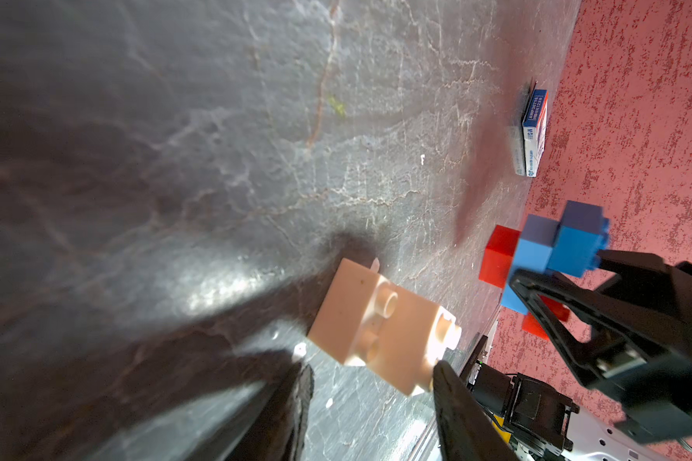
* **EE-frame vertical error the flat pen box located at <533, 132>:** up: 3.7 centimeters
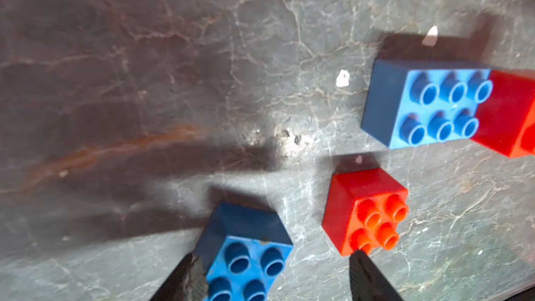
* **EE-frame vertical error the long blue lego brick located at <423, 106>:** up: 4.4 centimeters
